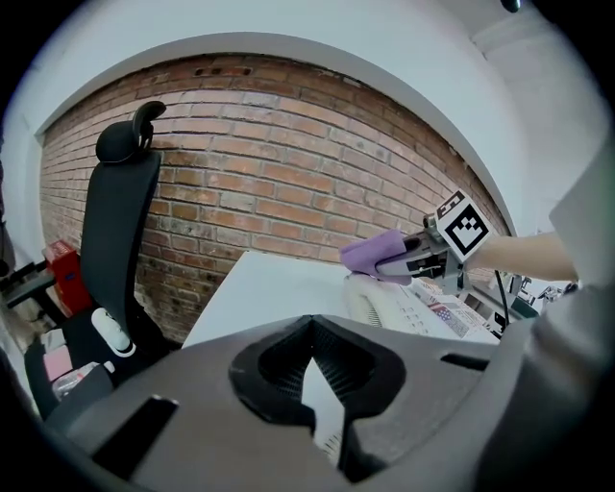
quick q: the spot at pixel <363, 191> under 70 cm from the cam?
yep

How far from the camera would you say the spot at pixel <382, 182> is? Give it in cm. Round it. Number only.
49

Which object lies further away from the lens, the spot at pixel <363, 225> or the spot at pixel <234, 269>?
spot at pixel <363, 225>

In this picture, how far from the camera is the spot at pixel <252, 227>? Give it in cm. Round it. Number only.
46

